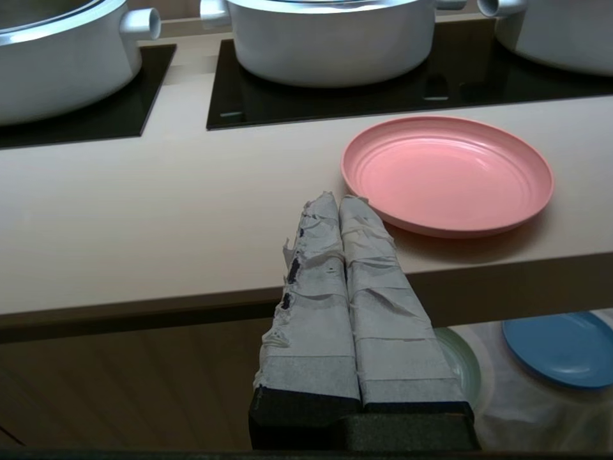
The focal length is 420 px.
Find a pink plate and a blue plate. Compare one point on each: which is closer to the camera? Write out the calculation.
Pink plate: at (451, 177), depth ≈ 41.6 cm
Blue plate: at (567, 345), depth ≈ 72.5 cm
Comparison: 41.6 < 72.5
Answer: pink plate
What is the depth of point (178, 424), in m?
0.463
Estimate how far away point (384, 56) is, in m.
0.556
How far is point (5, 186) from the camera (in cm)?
46.1
